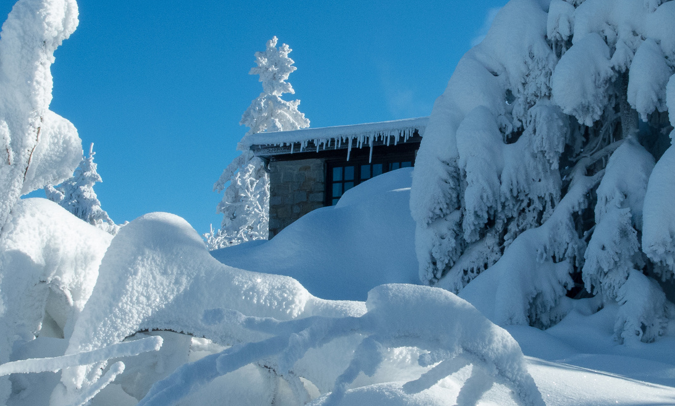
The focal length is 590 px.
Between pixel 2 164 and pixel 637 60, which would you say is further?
pixel 637 60

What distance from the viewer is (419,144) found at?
10.9 m

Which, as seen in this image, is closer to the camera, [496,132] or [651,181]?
[651,181]

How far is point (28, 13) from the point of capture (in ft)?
6.83

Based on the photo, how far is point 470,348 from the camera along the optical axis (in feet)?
5.05

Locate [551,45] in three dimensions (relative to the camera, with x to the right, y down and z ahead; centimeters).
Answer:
(253, -186, 664)

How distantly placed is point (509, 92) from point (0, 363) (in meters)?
6.08

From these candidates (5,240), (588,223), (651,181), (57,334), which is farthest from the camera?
(588,223)

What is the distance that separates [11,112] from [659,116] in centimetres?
626

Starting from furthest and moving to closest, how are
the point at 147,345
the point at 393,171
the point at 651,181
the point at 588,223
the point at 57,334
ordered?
the point at 393,171 → the point at 588,223 → the point at 651,181 → the point at 57,334 → the point at 147,345

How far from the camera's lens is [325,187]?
11359 millimetres

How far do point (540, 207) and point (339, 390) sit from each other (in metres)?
5.65

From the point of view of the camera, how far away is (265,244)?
854 cm

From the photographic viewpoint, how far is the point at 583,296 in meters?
6.43

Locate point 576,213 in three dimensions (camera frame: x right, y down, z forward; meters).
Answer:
(2.62, 0.11, 6.22)

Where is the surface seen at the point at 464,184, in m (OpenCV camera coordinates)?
(1.49, -0.22, 6.76)

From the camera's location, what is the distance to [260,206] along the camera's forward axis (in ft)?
66.9

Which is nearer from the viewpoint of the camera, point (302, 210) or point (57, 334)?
point (57, 334)

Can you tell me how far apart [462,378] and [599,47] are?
5057 millimetres

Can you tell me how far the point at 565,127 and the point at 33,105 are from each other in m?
5.53

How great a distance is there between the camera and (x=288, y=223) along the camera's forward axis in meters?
11.5

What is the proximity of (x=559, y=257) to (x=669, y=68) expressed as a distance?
2223 mm

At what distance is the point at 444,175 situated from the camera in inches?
265
